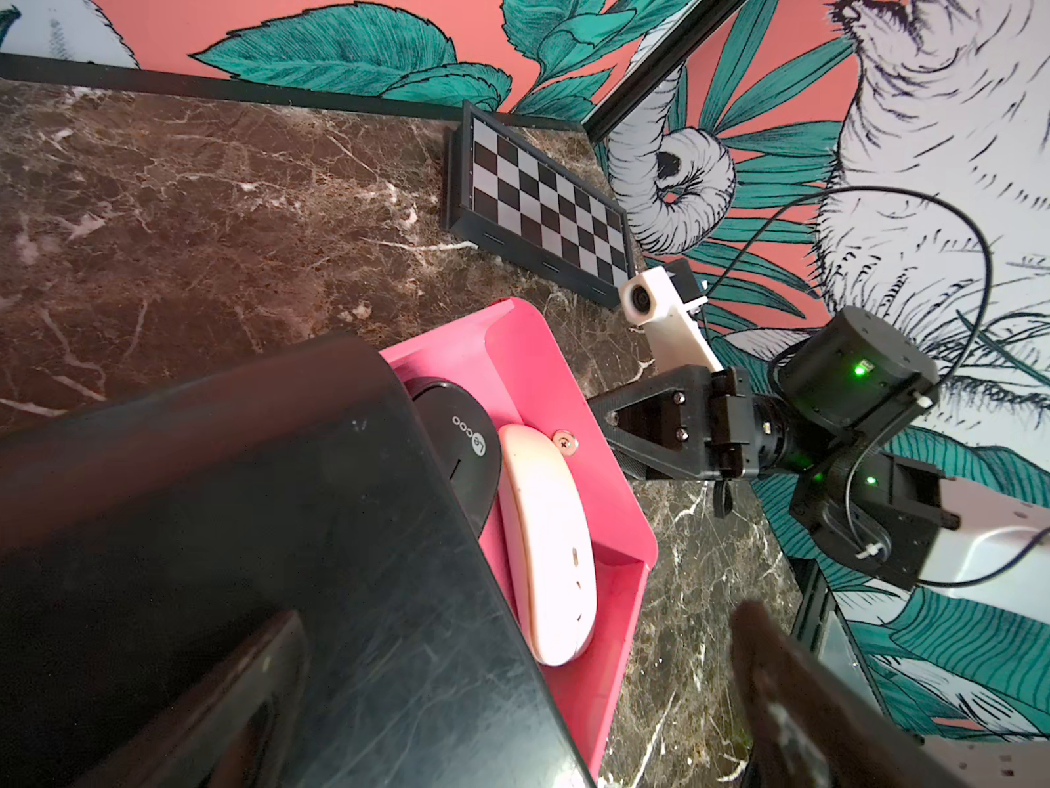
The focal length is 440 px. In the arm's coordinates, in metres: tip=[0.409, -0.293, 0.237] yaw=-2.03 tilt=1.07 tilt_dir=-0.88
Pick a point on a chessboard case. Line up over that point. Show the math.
Chessboard case: pixel (520, 206)
Where the gripper would land: (439, 628)
Offset right in the image ≈ 0.135 m
Offset up in the image ≈ 0.348 m
Image right, in the arm's axes = (cos(yaw), sin(yaw)) = (cos(-2.03), sin(-2.03)) = (-0.443, -0.896)
Image up, in the arm's axes = (-sin(yaw), cos(yaw)) = (0.896, -0.443)
Move = offset right * image right + offset up * image up = 0.135 * (-0.443, -0.896) + 0.348 * (0.896, -0.443) = (0.252, -0.275) m
Goal = tip + move = (0.409, -0.293) + (0.252, -0.275) = (0.661, -0.568) m
Length of the move = sqrt(0.252^2 + (-0.275)^2) = 0.373 m
Lined up already (within 0.02 m)? 0.373 >= 0.02, so no
